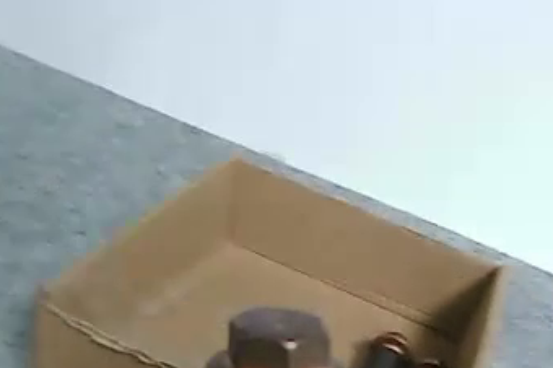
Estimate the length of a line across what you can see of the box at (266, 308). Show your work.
Real size ≈ 17.0 cm
Edge pixels: (50, 286), (495, 332)
Size in the image = √((495 - 50)² + (332 - 286)²) = 447 px
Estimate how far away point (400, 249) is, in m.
0.360
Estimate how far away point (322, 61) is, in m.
0.459
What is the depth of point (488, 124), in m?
0.440
